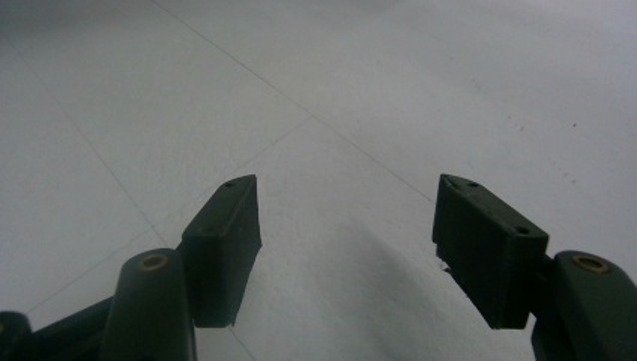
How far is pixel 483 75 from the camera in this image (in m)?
0.197

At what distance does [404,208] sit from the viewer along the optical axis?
0.474 feet

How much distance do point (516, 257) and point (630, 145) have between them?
160 millimetres

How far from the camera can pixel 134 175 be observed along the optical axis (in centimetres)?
15.3

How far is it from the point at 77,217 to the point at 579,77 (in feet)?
0.920

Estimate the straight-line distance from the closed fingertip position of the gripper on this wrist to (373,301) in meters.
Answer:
0.042

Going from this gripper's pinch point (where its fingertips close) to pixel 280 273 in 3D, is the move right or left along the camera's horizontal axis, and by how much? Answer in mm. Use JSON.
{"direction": "left", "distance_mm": 24}

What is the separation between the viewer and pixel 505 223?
2.73 inches

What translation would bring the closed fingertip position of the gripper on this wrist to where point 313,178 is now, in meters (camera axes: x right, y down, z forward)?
(-0.011, -0.007, 0.041)

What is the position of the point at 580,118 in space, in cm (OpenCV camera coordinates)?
(14.4, -3.4, 17.7)

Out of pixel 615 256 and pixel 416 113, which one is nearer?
pixel 615 256

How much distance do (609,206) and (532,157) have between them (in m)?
0.037

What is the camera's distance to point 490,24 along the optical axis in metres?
0.229

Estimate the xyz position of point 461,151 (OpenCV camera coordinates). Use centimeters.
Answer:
(7.2, -1.4, 16.3)

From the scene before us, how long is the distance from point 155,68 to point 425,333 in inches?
7.92

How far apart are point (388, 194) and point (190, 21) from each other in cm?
18.6

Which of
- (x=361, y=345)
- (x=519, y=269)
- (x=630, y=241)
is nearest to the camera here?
(x=519, y=269)

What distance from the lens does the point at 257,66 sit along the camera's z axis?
0.654 ft

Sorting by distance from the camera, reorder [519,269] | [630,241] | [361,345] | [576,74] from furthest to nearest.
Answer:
[576,74]
[630,241]
[361,345]
[519,269]

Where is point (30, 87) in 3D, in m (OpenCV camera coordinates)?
(-0.165, -0.053, 0.186)

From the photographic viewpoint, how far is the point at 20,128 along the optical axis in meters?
0.169

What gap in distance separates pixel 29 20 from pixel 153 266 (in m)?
0.264

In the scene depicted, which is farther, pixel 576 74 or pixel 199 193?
pixel 576 74

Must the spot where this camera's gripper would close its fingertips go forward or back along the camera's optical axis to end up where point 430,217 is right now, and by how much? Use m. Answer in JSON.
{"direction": "forward", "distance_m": 0.030}

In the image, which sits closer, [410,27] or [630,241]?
[630,241]

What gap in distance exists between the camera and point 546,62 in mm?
205

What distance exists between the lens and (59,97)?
182 mm
